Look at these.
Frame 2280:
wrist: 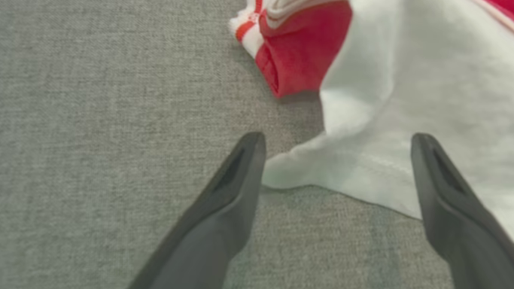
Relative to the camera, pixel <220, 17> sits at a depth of 0.16m.
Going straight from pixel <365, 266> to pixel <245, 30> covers 0.10m.
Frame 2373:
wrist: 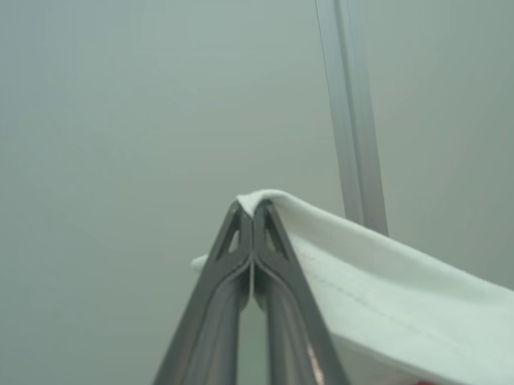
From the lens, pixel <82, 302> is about 0.44m away.
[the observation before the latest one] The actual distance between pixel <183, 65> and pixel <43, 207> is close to 0.07m.
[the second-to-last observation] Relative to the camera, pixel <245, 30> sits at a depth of 0.14m.
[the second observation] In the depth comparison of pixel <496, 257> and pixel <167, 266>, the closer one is pixel <167, 266>.
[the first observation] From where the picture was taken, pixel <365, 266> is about 0.12m away.
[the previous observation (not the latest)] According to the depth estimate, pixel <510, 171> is 0.12m from the camera.
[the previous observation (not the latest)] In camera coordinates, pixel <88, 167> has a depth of 0.13m.
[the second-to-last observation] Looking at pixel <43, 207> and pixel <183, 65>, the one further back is pixel <183, 65>.
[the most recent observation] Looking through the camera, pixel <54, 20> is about 0.44m away.
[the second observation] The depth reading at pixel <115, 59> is 0.46m.
